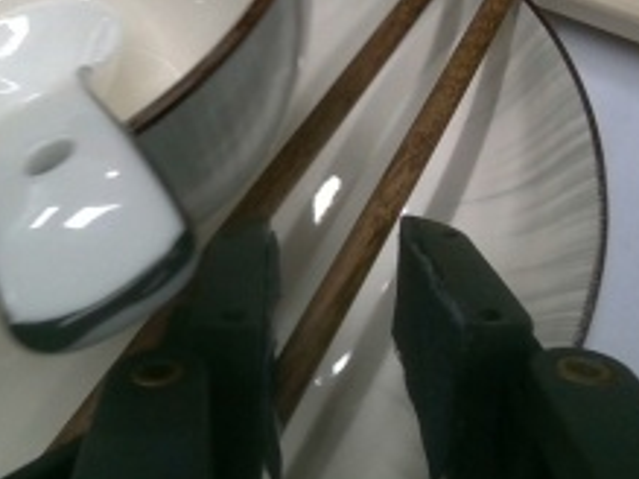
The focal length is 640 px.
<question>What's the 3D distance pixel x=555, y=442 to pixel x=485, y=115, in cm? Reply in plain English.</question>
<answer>Just about 9.6cm.</answer>
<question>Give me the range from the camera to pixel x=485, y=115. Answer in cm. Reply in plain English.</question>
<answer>It's roughly 14.7cm from the lens.</answer>
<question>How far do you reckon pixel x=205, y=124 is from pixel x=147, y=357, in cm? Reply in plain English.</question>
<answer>That's roughly 3.4cm.</answer>
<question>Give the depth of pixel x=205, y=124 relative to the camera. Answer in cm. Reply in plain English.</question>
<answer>About 8.6cm.</answer>
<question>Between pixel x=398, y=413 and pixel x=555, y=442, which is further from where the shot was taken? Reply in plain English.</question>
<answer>Looks like pixel x=398, y=413.</answer>
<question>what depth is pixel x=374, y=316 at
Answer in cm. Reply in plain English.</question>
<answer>It's roughly 12.7cm from the lens.</answer>
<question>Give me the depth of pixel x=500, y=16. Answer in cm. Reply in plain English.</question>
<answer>I'd say 14.3cm.</answer>
